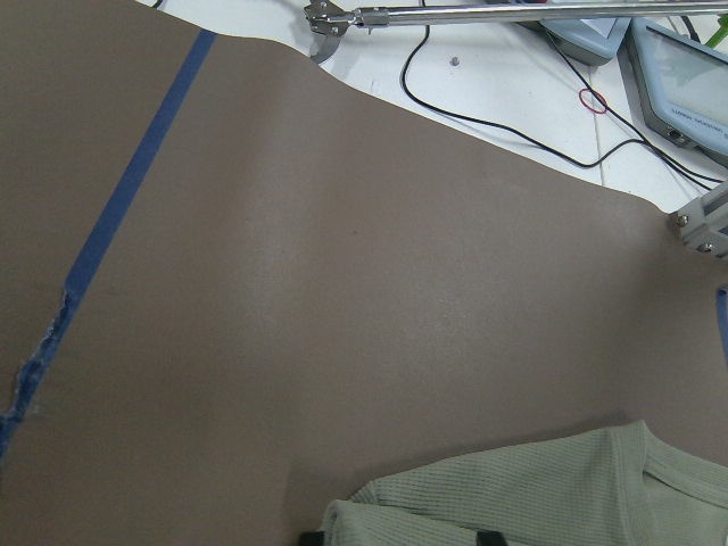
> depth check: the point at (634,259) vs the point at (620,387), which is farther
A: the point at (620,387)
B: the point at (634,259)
B
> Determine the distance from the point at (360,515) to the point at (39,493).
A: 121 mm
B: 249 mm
A
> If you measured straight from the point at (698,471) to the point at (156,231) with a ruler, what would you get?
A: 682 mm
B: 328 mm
B
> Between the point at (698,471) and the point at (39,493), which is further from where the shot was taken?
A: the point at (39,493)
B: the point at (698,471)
B
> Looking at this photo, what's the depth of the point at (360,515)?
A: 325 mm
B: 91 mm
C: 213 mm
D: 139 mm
C
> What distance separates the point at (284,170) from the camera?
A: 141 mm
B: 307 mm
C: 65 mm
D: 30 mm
B
